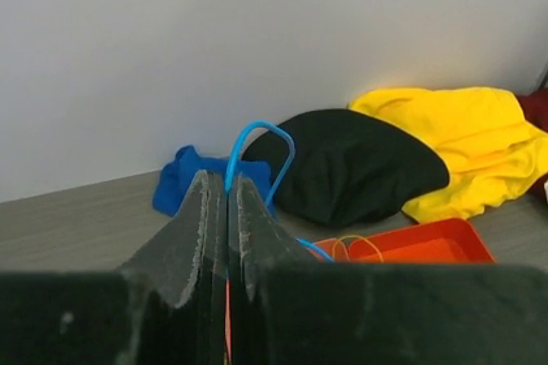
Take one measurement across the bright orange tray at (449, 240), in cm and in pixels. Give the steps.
True size ≈ 21.9 cm
Opposite edges: (323, 240), (480, 240)
Apparent size = 480 − 323 = 157 px
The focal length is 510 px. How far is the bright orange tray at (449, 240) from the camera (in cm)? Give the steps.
Depth = focal length × true size ÷ apparent size = 510 × 21.9 ÷ 157 = 71.1 cm
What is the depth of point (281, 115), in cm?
84.6
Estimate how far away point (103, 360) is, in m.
0.03
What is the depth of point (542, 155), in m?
0.78
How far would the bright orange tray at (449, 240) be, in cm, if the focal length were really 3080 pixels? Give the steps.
Depth = focal length × true size ÷ apparent size = 3080 × 21.9 ÷ 157 = 429.6 cm
